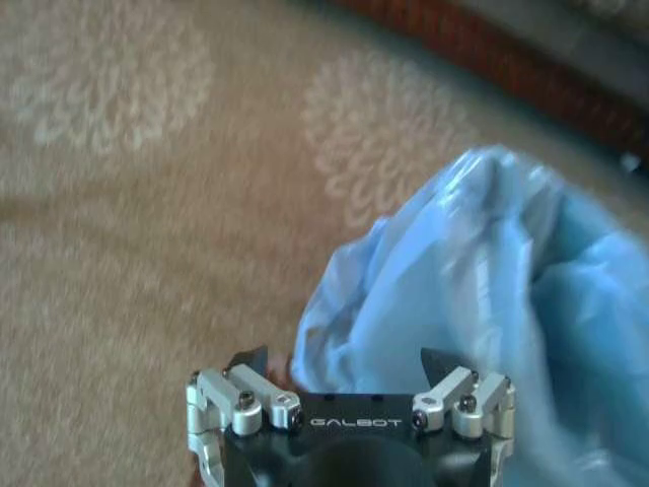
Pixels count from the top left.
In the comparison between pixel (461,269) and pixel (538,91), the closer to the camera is pixel (461,269).
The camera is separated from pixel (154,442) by 34.9 cm.
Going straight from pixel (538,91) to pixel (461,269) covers 67.2 cm.
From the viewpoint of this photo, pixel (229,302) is 43.9 cm away.
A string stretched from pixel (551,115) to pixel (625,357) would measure 64.7 cm.
